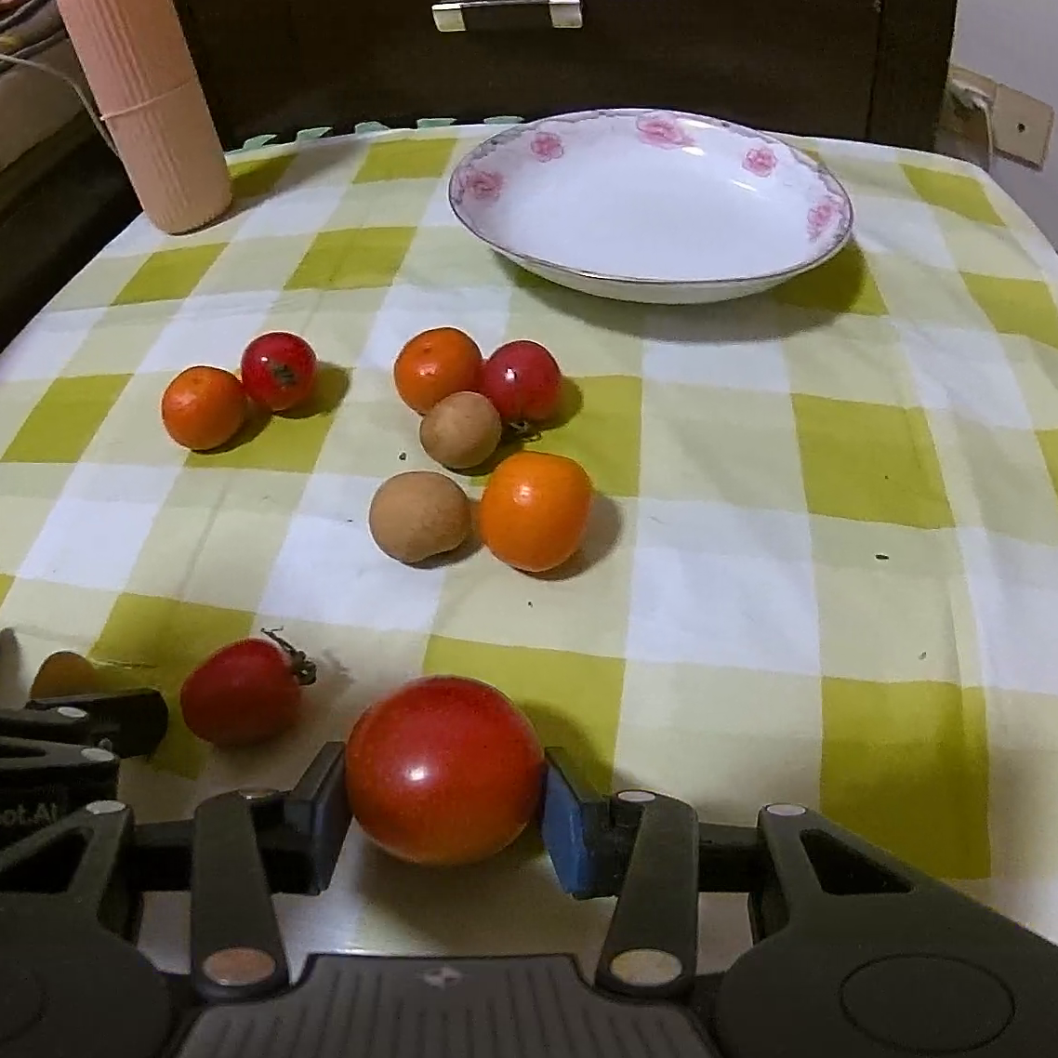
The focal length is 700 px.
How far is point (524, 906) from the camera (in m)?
0.15
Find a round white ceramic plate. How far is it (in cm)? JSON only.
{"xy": [650, 207], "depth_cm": 28.2}
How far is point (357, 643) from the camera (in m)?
0.20
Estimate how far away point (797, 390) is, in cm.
22.0
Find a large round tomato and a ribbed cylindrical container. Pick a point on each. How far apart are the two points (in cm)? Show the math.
Large round tomato: pixel (445, 772), depth ≈ 11.8 cm
Ribbed cylindrical container: pixel (148, 96), depth ≈ 26.8 cm
Gap in the image plane ≈ 33.3 cm
Depth gap = 26.8 - 11.8 = 15.0 cm
Distance = sqrt(gap in the image plane^2 + depth gap^2) = sqrt(33.3^2 + 15.0^2) = 36.5 cm
